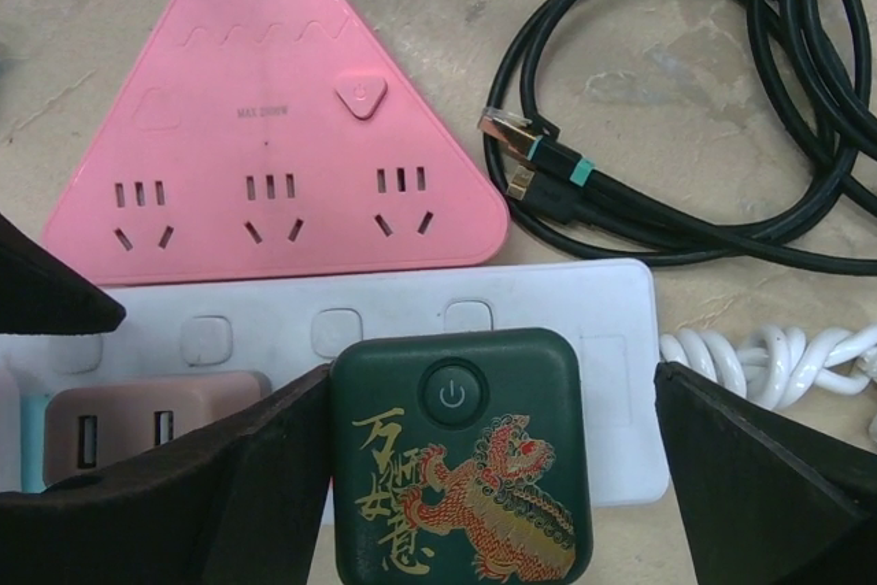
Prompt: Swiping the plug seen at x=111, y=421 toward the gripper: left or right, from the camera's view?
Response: Right

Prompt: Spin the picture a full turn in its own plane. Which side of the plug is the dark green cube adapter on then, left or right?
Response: Right

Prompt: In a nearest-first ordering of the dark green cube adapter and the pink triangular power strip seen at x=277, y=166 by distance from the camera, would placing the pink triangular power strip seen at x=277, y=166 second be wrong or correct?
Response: Correct

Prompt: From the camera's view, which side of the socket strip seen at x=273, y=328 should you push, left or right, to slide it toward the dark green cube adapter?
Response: Left

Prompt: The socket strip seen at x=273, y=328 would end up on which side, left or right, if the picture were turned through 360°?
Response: Left

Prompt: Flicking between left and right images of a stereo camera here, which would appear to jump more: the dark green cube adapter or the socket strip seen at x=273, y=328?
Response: The dark green cube adapter

